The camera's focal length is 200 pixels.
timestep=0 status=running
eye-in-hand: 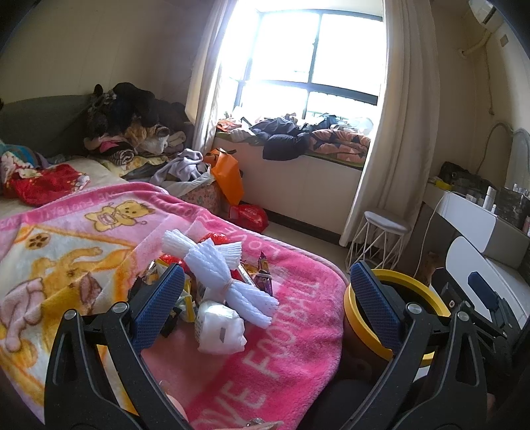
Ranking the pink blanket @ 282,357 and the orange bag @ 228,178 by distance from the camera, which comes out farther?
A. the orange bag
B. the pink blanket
A
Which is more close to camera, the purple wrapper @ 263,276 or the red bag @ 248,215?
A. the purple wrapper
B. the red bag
A
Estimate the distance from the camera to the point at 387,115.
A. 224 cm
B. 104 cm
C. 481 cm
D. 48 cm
B
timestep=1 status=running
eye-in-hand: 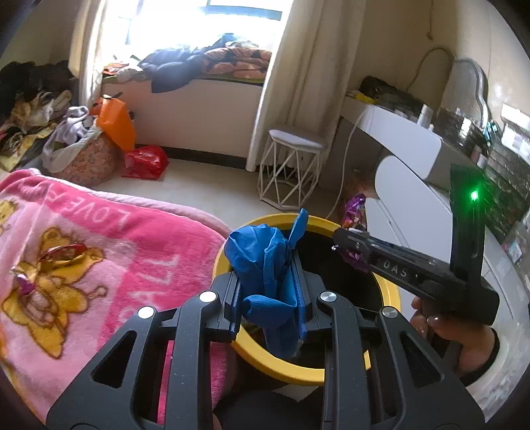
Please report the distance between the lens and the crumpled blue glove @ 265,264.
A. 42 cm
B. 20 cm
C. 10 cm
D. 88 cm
C
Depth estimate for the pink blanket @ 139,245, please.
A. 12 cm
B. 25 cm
B
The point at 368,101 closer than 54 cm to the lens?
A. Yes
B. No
B
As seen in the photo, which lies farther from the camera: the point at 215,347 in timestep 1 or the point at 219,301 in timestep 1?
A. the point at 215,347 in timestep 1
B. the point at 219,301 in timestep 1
A
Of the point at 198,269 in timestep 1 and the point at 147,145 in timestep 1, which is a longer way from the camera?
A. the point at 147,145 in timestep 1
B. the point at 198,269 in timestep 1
A
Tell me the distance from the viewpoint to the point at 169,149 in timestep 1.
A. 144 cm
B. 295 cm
A
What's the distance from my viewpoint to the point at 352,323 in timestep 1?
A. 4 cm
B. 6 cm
B
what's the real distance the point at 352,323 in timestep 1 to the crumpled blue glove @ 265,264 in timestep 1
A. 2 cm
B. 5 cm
B
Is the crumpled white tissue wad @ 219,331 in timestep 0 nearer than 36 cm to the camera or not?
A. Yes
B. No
A
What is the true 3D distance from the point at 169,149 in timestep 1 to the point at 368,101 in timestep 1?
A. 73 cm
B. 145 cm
B
